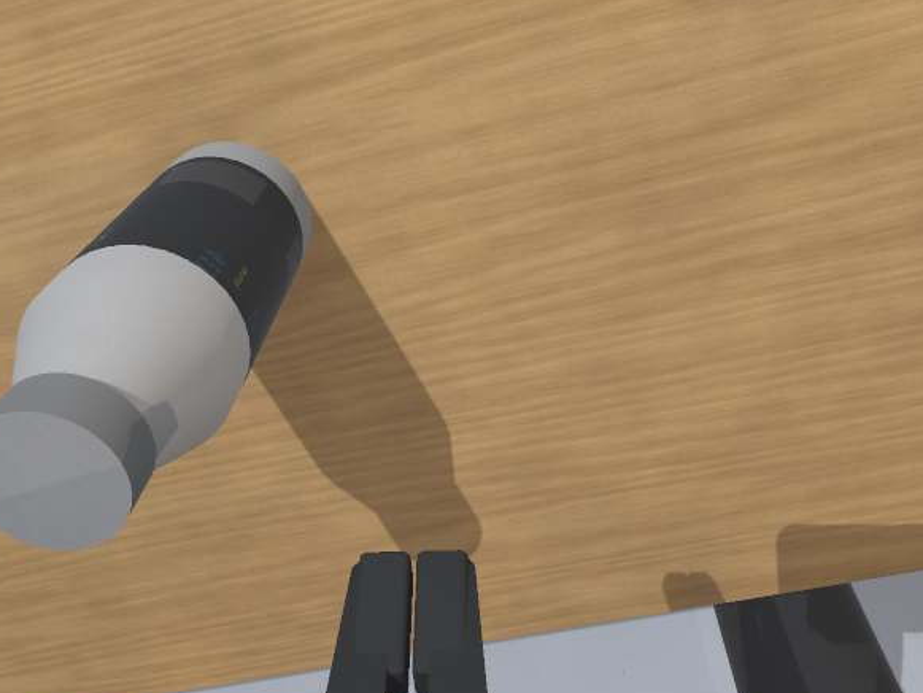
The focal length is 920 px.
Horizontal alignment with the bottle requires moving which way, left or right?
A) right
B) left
B
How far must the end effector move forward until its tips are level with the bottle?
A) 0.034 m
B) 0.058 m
B
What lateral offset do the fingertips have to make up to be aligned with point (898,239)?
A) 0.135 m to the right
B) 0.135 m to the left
A
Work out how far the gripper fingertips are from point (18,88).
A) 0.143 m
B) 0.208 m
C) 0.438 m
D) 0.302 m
B
